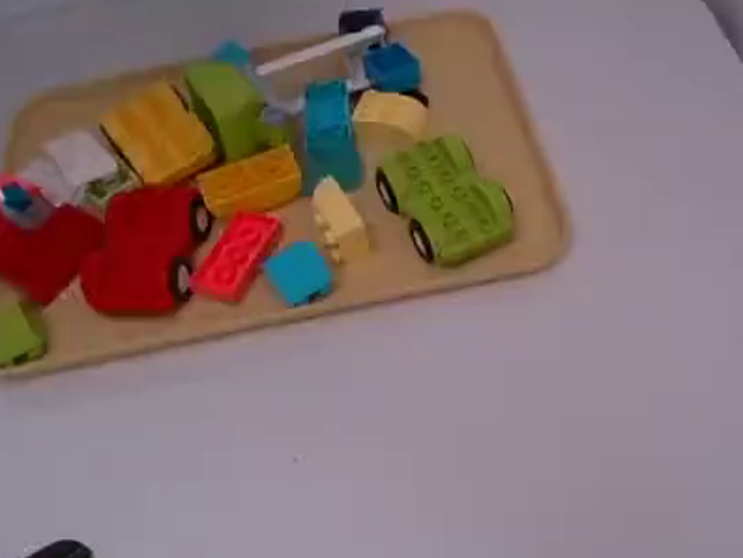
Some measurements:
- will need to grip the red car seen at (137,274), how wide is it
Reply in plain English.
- The breadth of the red car seen at (137,274) is about 5.9 cm.
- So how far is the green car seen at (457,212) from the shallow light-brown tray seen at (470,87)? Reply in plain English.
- The real-world distance between the green car seen at (457,212) and the shallow light-brown tray seen at (470,87) is approximately 14.6 cm.
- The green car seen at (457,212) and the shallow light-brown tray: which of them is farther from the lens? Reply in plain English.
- Comparing how far the green car seen at (457,212) and the shallow light-brown tray are from the camera, the farther is the shallow light-brown tray.
